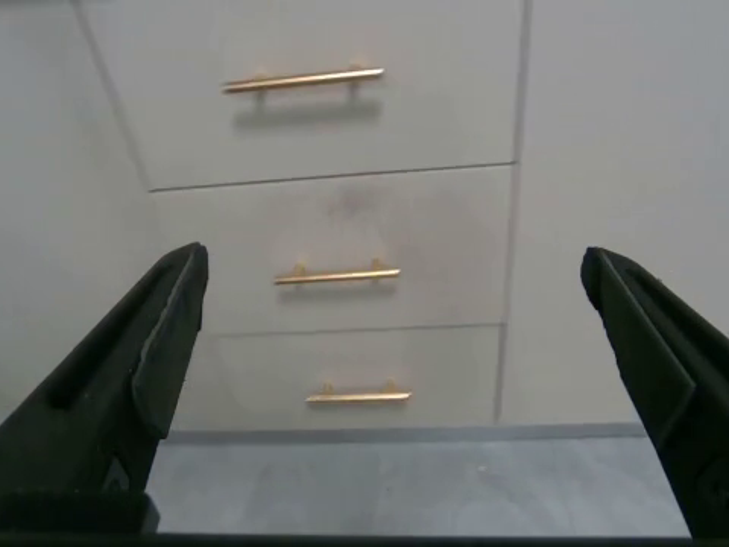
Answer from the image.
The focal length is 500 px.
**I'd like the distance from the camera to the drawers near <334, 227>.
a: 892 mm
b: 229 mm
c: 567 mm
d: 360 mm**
c

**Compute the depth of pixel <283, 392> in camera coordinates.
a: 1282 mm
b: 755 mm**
b

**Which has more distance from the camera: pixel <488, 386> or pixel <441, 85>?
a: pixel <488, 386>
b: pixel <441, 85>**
a

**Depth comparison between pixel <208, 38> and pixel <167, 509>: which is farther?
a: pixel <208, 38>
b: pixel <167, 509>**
b

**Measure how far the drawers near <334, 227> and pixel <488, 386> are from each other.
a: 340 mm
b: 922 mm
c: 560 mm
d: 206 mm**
a

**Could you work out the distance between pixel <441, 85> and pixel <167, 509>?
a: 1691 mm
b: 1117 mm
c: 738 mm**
c

